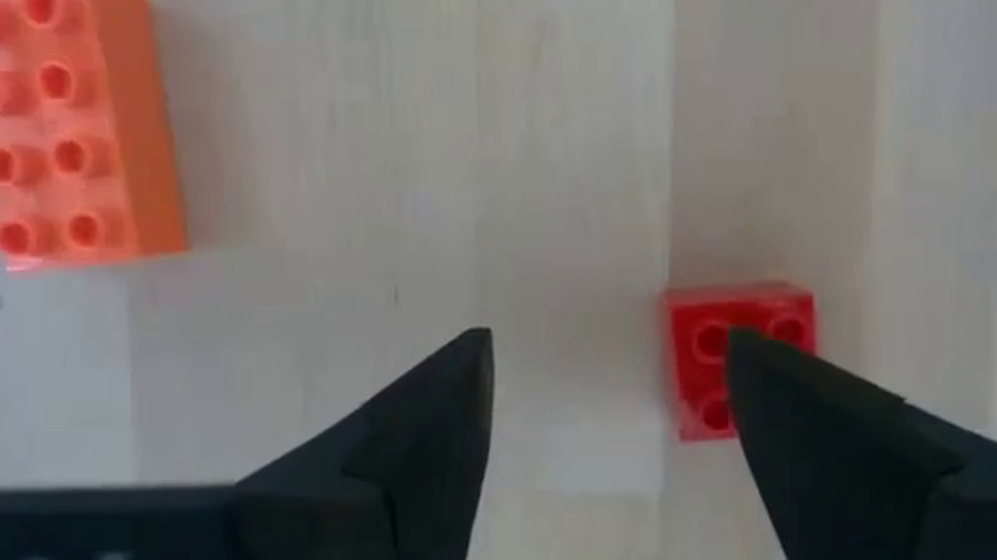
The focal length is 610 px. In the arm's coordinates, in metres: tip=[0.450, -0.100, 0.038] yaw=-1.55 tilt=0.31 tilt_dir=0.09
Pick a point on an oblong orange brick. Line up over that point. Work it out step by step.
Oblong orange brick: at (66, 118)
Going straight down, the gripper lands at: (590, 322)
Error right in the picture ~ -0.119 m
Error up in the picture ~ 0.048 m
Picture right, in the arm's axes = (cos(yaw), sin(yaw)) = (cos(-1.55), sin(-1.55)) = (0.021, -1.000)
Picture up, in the arm's axes = (-sin(yaw), cos(yaw)) = (1.000, 0.021)
Move = error right * picture right + error up * picture up = -0.119 * (0.021, -1.000) + 0.048 * (1.000, 0.021) = (0.046, 0.120) m
Goal = tip + move = (0.450, -0.100) + (0.046, 0.120) = (0.496, 0.020) m
Distance to move = sqrt(0.046**2 + 0.120**2) = 0.129 m
Lined up already (within 0.02 m)? 0.129 >= 0.02, so no
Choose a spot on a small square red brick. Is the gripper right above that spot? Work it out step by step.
Small square red brick: at (702, 376)
Going straight down, the gripper lands at: (590, 322)
Error right in the picture ~ 0.022 m
Error up in the picture ~ -0.007 m
Picture right, in the arm's axes = (cos(yaw), sin(yaw)) = (cos(-1.55), sin(-1.55)) = (0.021, -1.000)
Picture up, in the arm's axes = (-sin(yaw), cos(yaw)) = (1.000, 0.021)
Move = error right * picture right + error up * picture up = 0.022 * (0.021, -1.000) + (-0.007) * (1.000, 0.021) = (-0.007, -0.022) m
Goal = tip + move = (0.450, -0.100) + (-0.007, -0.022) = (0.443, -0.122) m
Distance to move = sqrt((-0.007)**2 + (-0.022)**2) = 0.023 m
Lined up (within 0.02 m)? 0.023 >= 0.02, so no
